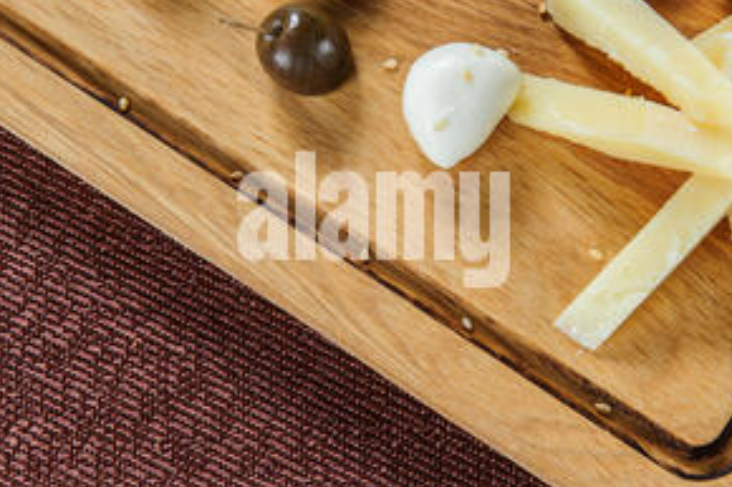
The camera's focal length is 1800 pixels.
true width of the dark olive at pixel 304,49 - 2.0cm
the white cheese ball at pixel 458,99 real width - 2.4cm
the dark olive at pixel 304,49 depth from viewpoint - 35.1cm
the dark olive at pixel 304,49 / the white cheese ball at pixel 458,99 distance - 3.2cm
